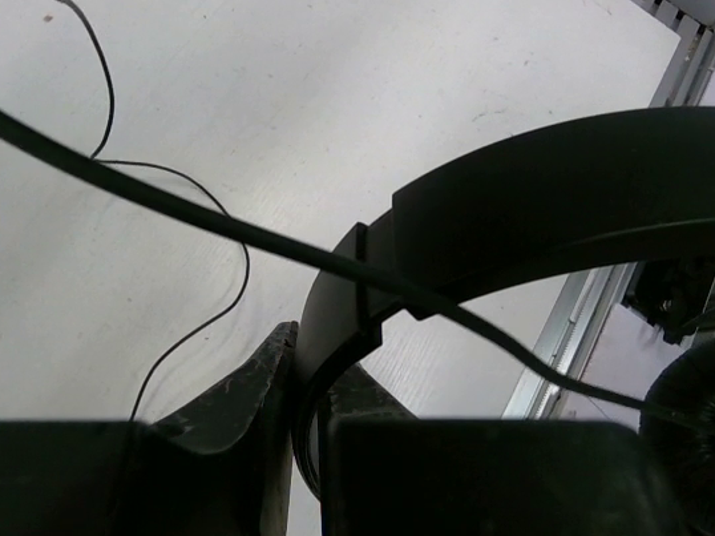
**What distance separates the point at (326,331) from the camera? (in mm) Number only.**
92

**What distance separates the point at (566,165) from the camera? (in mm) Number only.**
71

**What distance separates the point at (606,1) from the camera? (in mm) Number only.**
563

**What distance separates the point at (402,115) from the camera? (in mm) Number only.**
468

**What distance separates the point at (690,85) from the camera? (in mm) Number only.**
567

**What distance separates the point at (516,164) from the camera? (in mm) Number only.**
75

**Tell me the distance from the viewpoint to the point at (399,17). (in mm) Number only.**
492

